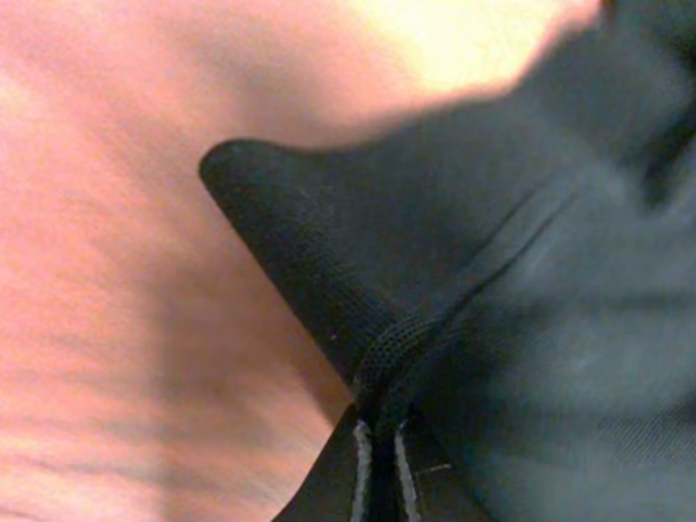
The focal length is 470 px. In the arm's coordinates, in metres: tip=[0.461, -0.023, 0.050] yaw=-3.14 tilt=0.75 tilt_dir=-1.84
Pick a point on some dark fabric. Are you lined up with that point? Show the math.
Dark fabric: pixel (551, 263)
Where the gripper would land if it went straight down: (335, 413)
Offset right in the image ≈ 0.079 m
Offset up in the image ≈ 0.054 m
Image right, in the arm's axes = (cos(yaw), sin(yaw)) = (cos(-3.14), sin(-3.14)) = (-1.000, -0.002)
Image up, in the arm's axes = (-sin(yaw), cos(yaw)) = (0.002, -1.000)
Move = offset right × image right + offset up × image up = 0.079 × (-1.000, -0.002) + 0.054 × (0.002, -1.000) = (-0.079, -0.054) m
New position = tip + move = (0.461, -0.023) + (-0.079, -0.054) = (0.382, -0.077) m
Length of the move = √((-0.079)² + (-0.054)²) = 0.096 m
Lined up (within 0.02 m)? 0.096 ≥ 0.02, so no
